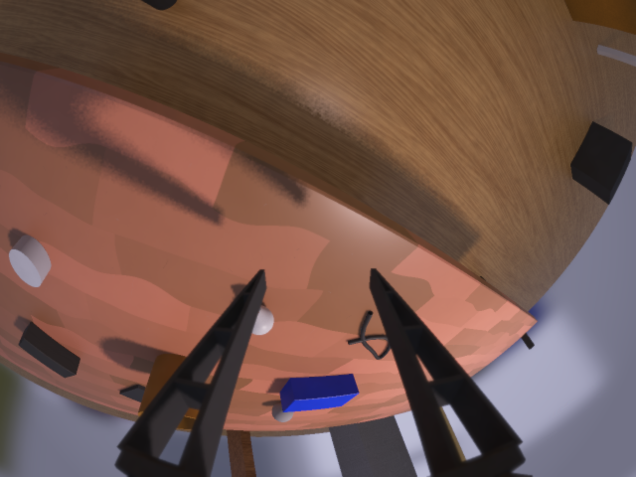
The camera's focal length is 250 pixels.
From the lens, the block at 66,354 is about 18.9 centimeters away.
When the bulb at 263,321 and the box at 317,393 are compared by camera distance, the farther is the box.
The distance between the lens and the cap at 41,260 is 11.3 centimeters.
The ball at 280,414 is at a depth of 35.0 centimeters.
Of the spot at pixel 167,103 and the spot at pixel 473,264, the one with the larger depth is the spot at pixel 473,264.
Measured point to point, the box at 317,393 and the block at 66,354 are 37.5 centimeters apart.
The spot at pixel 353,292 appears at a camera distance of 22.4 centimeters.
